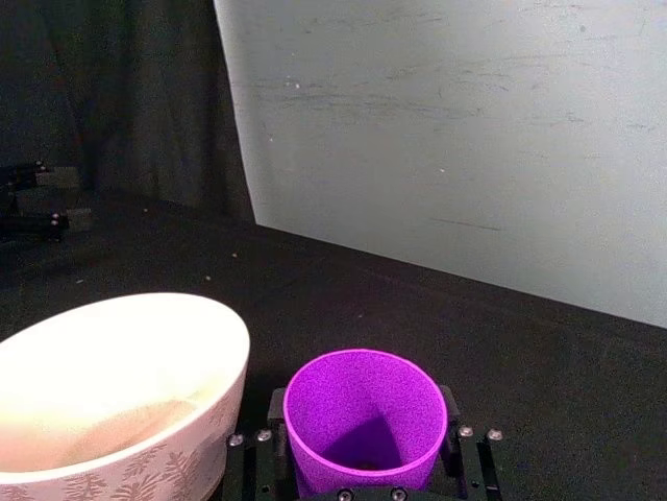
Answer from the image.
Identify whichever of the cup at pixel (366, 402) and the surface at (416, 97) lies farther from the camera.
the surface at (416, 97)
Identify whichever of the bowl at pixel (214, 416) and the surface at (60, 414) lies farther from the camera.
the surface at (60, 414)
Identify whichever of the surface at (341, 194) and the surface at (43, 327) lies farther from the camera.
the surface at (341, 194)
Identify whichever of the surface at (323, 138) and the surface at (539, 192) lies farther from the camera.
the surface at (323, 138)
I'd like the distance from the camera to the surface at (604, 373).
around 0.295 m
Not the pixel distance, the real one: how far is the cup at pixel (366, 402) from the bowl at pixel (214, 416)?
around 0.065 m
